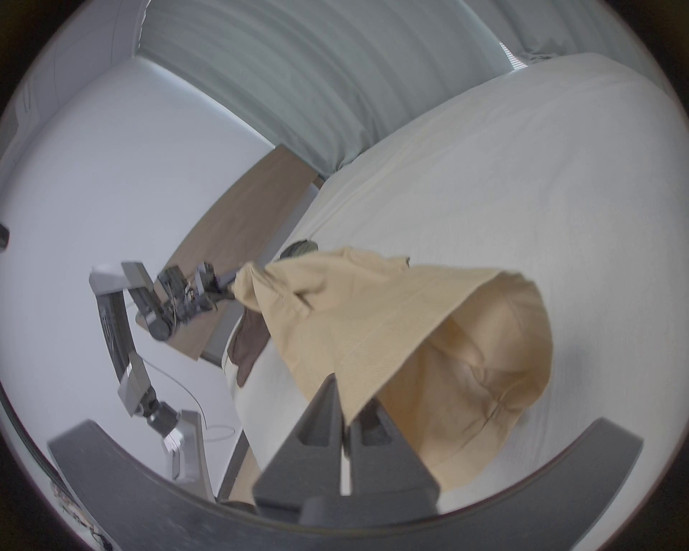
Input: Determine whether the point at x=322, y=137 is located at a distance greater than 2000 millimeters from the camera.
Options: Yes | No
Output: No
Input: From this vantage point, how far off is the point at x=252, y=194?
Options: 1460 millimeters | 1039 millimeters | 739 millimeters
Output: 1039 millimeters
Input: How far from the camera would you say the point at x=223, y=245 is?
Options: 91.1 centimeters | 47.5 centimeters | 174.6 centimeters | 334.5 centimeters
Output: 91.1 centimeters
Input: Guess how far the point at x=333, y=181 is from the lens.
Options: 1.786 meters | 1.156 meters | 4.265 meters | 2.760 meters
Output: 1.156 meters
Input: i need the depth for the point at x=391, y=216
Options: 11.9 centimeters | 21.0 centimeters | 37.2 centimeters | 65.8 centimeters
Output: 37.2 centimeters
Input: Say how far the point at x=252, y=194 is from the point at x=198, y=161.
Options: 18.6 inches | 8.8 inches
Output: 18.6 inches
